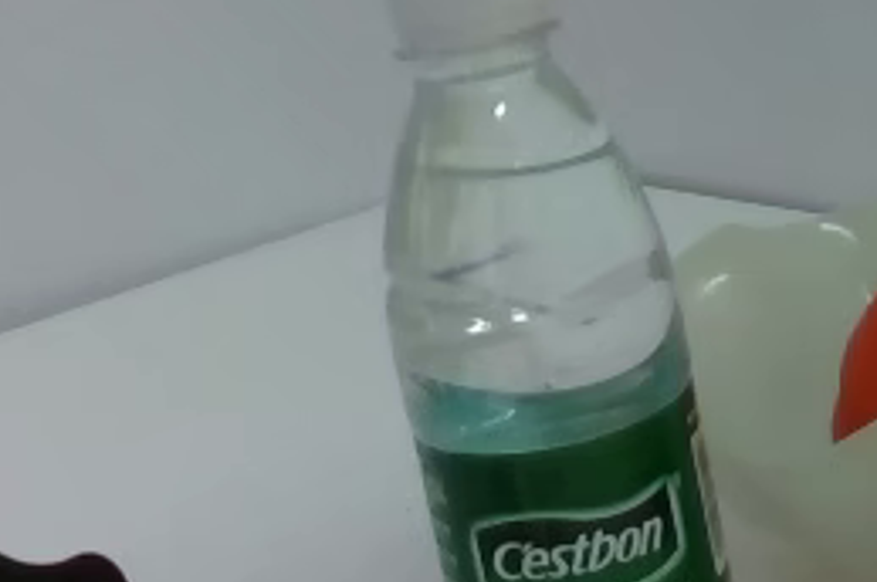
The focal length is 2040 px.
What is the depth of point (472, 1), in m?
0.388
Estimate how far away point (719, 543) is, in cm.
42.7
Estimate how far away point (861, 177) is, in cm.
82.1
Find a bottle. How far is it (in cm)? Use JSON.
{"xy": [536, 319], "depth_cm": 39.6}
